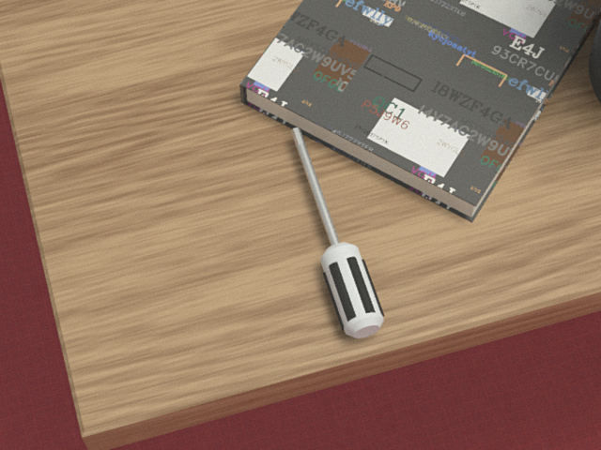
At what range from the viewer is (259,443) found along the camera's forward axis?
4.263 ft

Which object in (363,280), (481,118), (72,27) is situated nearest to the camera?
(363,280)

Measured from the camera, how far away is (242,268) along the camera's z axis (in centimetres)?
63.2

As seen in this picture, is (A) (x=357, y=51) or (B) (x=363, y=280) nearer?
(B) (x=363, y=280)

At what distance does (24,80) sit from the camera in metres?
0.683

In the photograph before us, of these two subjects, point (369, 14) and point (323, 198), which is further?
point (369, 14)

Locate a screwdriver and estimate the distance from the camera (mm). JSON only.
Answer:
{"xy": [343, 266], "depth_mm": 611}

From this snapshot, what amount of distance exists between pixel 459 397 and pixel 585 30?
0.703 metres

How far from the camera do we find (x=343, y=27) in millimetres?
674

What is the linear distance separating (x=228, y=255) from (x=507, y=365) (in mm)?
750

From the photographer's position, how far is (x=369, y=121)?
2.126 ft

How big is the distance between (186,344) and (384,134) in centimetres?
14.1

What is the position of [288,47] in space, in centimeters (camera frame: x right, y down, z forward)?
(-0.6, -9.0, 66.9)

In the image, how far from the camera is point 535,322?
2.092ft

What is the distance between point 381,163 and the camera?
2.128 ft

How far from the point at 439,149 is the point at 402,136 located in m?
0.019

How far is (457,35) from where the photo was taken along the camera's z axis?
0.671 m

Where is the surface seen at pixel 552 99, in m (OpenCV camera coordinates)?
(0.129, -0.064, 0.673)
